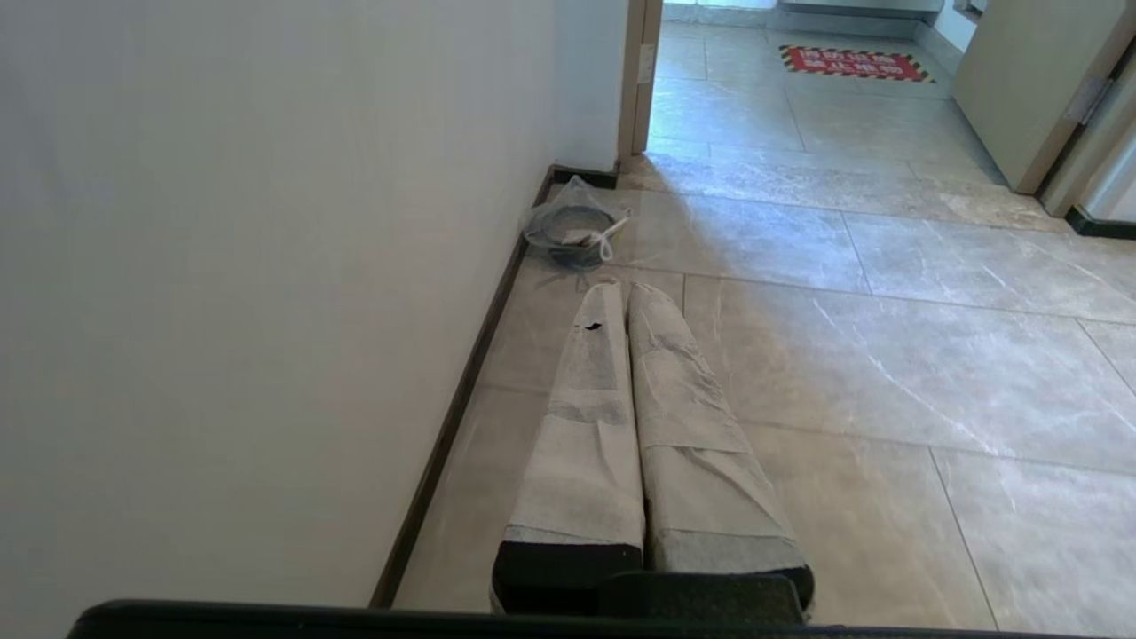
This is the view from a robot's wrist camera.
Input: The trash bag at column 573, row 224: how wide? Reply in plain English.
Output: Close to 0.19 meters.
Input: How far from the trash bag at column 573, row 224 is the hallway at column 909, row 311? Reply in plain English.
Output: I get 0.73 meters.
